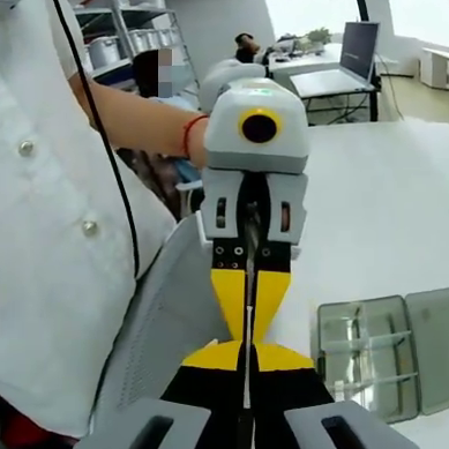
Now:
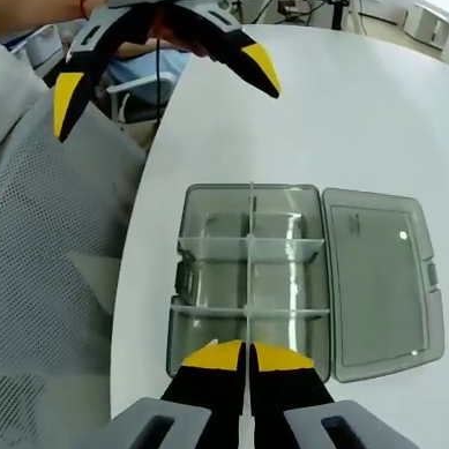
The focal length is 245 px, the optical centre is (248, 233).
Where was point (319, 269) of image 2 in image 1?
[406, 349]
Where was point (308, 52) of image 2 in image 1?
[364, 155]
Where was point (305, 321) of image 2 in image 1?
[397, 383]
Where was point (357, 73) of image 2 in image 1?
[406, 170]
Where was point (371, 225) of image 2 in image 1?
[436, 312]
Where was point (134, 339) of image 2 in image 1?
hidden
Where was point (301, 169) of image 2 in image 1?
[383, 276]
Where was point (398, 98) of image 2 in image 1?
[441, 188]
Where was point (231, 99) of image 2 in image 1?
[318, 218]
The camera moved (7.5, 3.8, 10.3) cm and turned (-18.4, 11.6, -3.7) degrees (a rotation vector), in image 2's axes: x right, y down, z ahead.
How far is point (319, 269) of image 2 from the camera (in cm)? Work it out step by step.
In image 1: (406, 349)
Lens distortion: too large to triangulate
Depth ≈ 19.8 cm
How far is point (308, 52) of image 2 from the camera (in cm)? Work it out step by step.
In image 1: (364, 155)
Lens distortion: too large to triangulate
Depth ≈ 41.1 cm
